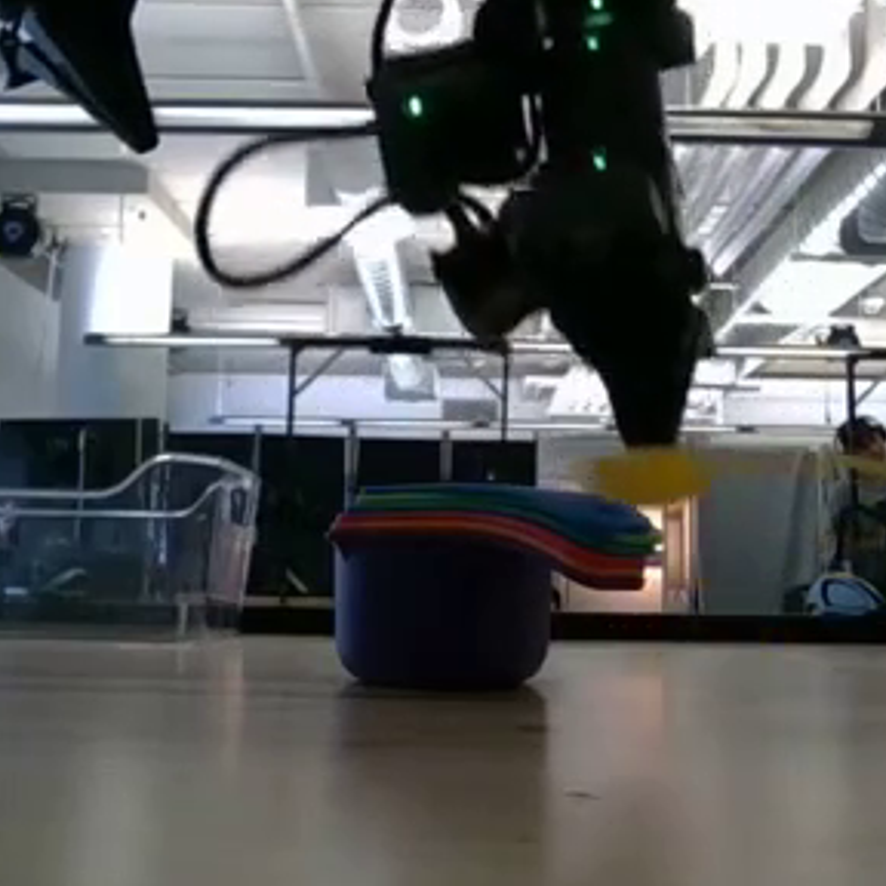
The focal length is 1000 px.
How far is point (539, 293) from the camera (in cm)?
47.4
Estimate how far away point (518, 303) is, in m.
0.473
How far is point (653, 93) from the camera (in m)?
0.454
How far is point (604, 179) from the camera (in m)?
0.365
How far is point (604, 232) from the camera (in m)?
0.365
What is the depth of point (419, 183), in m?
0.479
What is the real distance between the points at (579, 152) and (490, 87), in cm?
5.3
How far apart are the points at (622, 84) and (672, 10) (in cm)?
4.7
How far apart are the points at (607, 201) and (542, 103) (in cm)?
12.9
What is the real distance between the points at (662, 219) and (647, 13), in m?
0.157
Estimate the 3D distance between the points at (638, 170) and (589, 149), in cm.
8.7
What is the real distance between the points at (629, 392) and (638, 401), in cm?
0.6
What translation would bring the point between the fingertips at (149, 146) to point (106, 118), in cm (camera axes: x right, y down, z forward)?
-1.9, -1.1, -0.8
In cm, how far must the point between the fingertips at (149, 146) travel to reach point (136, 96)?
2.4
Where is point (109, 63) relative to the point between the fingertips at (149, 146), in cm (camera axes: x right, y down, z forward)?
-1.3, -3.3, -2.2
